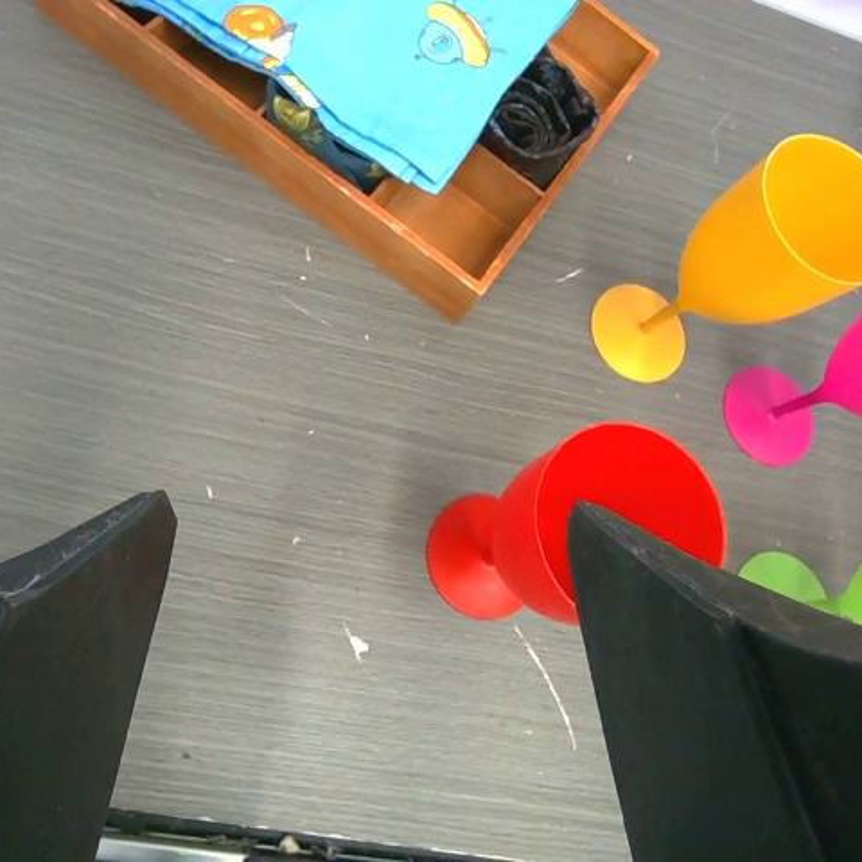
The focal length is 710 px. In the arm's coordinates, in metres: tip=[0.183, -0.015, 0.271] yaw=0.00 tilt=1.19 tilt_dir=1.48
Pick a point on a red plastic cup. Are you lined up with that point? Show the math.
Red plastic cup: at (496, 552)
Going straight down, the gripper lands at: (270, 599)
Gap right in the image: about 0.090 m
Gap up in the image: about 0.015 m
Image right, in the arm's axes = (cos(yaw), sin(yaw)) = (cos(0.00), sin(0.00)) = (1.000, 0.000)
Image up, in the arm's axes = (-sin(yaw), cos(yaw)) = (0.000, 1.000)
Move = gap right * image right + gap up * image up = 0.090 * (1.000, 0.000) + 0.015 * (0.000, 1.000) = (0.090, 0.015) m
New position = tip + move = (0.183, -0.015) + (0.090, 0.015) = (0.273, 0.000) m
Distance to move = sqrt(0.090^2 + 0.015^2) = 0.091 m
Lined up (within 0.02 m)? 0.091 >= 0.02, so no
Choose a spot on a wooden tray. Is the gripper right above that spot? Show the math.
Wooden tray: at (489, 228)
Going straight down, the gripper lands at: (270, 599)
Gap right in the image: about 0.136 m
Gap up in the image: about 0.253 m
Image right, in the arm's axes = (cos(yaw), sin(yaw)) = (cos(0.00), sin(0.00)) = (1.000, 0.000)
Image up, in the arm's axes = (-sin(yaw), cos(yaw)) = (0.000, 1.000)
Move = gap right * image right + gap up * image up = 0.136 * (1.000, 0.000) + 0.253 * (0.000, 1.000) = (0.136, 0.253) m
New position = tip + move = (0.183, -0.015) + (0.136, 0.253) = (0.319, 0.238) m
Distance to move = sqrt(0.136^2 + 0.253^2) = 0.287 m
Lined up (within 0.02 m)? 0.287 >= 0.02, so no
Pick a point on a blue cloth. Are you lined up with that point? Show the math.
Blue cloth: at (404, 79)
Going straight down, the gripper lands at: (270, 599)
Gap right in the image: about 0.058 m
Gap up in the image: about 0.302 m
Image right, in the arm's axes = (cos(yaw), sin(yaw)) = (cos(0.00), sin(0.00)) = (1.000, 0.000)
Image up, in the arm's axes = (-sin(yaw), cos(yaw)) = (0.000, 1.000)
Move = gap right * image right + gap up * image up = 0.058 * (1.000, 0.000) + 0.302 * (0.000, 1.000) = (0.058, 0.302) m
New position = tip + move = (0.183, -0.015) + (0.058, 0.302) = (0.241, 0.287) m
Distance to move = sqrt(0.058^2 + 0.302^2) = 0.308 m
Lined up (within 0.02 m)? 0.308 >= 0.02, so no
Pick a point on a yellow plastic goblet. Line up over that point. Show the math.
Yellow plastic goblet: at (803, 232)
Going straight down, the gripper lands at: (270, 599)
Gap right in the image: about 0.276 m
Gap up in the image: about 0.198 m
Image right, in the arm's axes = (cos(yaw), sin(yaw)) = (cos(0.00), sin(0.00)) = (1.000, 0.000)
Image up, in the arm's axes = (-sin(yaw), cos(yaw)) = (0.000, 1.000)
Move = gap right * image right + gap up * image up = 0.276 * (1.000, 0.000) + 0.198 * (0.000, 1.000) = (0.276, 0.198) m
New position = tip + move = (0.183, -0.015) + (0.276, 0.198) = (0.459, 0.183) m
Distance to move = sqrt(0.276^2 + 0.198^2) = 0.340 m
Lined up to begin with (within 0.02 m)? 0.340 >= 0.02, so no
